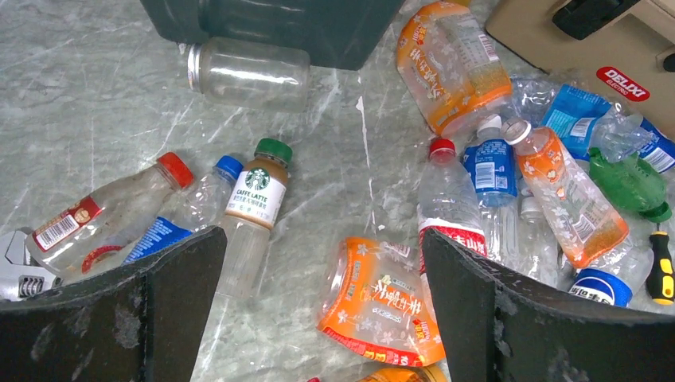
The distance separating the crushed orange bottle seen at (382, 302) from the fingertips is 22.7 centimetres.
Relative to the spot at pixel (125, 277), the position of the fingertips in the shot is higher.
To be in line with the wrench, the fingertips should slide 29.3 centimetres left.
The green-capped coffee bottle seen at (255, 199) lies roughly 21.1 centimetres from the fingertips.
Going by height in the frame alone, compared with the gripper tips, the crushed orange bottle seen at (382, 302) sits lower.
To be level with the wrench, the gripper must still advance 6.2 centimetres.
